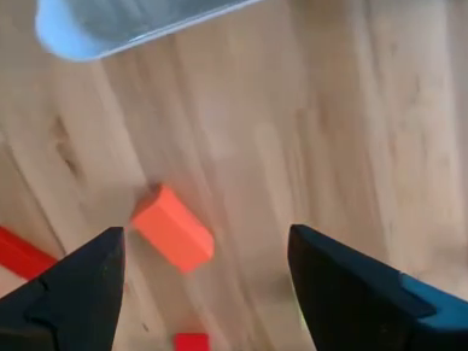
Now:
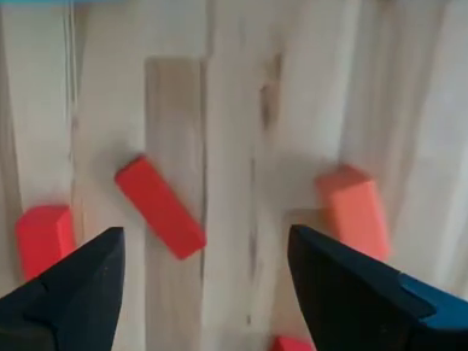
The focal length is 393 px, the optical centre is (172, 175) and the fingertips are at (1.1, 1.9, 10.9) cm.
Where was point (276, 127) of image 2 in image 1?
[83, 171]
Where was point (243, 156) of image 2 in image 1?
[72, 203]
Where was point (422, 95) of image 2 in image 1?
[192, 107]
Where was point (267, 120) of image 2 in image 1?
[73, 168]
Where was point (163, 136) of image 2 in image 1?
[6, 206]
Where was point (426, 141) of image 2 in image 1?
[216, 142]
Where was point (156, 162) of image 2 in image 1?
[9, 227]
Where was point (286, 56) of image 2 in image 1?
[63, 116]
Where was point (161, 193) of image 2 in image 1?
[24, 250]
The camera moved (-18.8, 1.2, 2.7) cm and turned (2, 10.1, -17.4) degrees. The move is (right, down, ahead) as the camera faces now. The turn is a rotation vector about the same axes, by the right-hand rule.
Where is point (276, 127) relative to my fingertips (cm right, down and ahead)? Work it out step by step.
Match in image 1: (83, 171)
Lens distortion: small
With the camera's turn undone = (83, 171) rotated by (-2, -10.1, 17.4) degrees = (11, 146)
Shift in x = 11 - 276 = -265 px
Pixels from centre = 11 - 172 = -161 px
Depth = (focal length · move right - pixels from centre · move ahead) / shift = (393 · (-18.8) - (-161) · 2.7) / (-265) = (-7388.4 - (-434.7)) / (-265) = -6953.7 / (-265) = 26.2 cm
Right of the camera = (x - centre x) · depth / focal length = (276 - 172) · 26.2 / 393 = 6.9 cm
Down from the camera = (y - centre y) · depth / focal length = (127 - 175) · 26.2 / 393 = -3.2 cm
Offset = (right, down, depth) - fingertips = (6.9, -3.2, 26.2) - (1.1, 1.9, 10.9) = (5.8, -5.1, 15.3) cm
Between the fingers? no
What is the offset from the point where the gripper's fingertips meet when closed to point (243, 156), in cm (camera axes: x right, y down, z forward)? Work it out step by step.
Match in image 1: (72, 203)
Lens distortion: small
With the camera's turn undone = (72, 203) rotated by (-2, -10.1, 17.4) degrees = (-12, 175)
Shift in x = -12 - 243 = -255 px
Pixels from centre = -12 - 172 = -184 px
Depth = (focal length · move right - pixels from centre · move ahead) / shift = (393 · (-18.8) - (-184) · 2.7) / (-255) = (-7388.4 - (-496.8)) / (-255) = -6891.6 / (-255) = 27.0 cm
Right of the camera = (x - centre x) · depth / focal length = (243 - 172) · 27.0 / 393 = 4.9 cm
Down from the camera = (y - centre y) · depth / focal length = (156 - 175) · 27.0 / 393 = -1.3 cm
Offset = (right, down, depth) - fingertips = (4.9, -1.3, 27.0) - (1.1, 1.9, 10.9) = (3.8, -3.2, 16.1) cm
Between the fingers? no
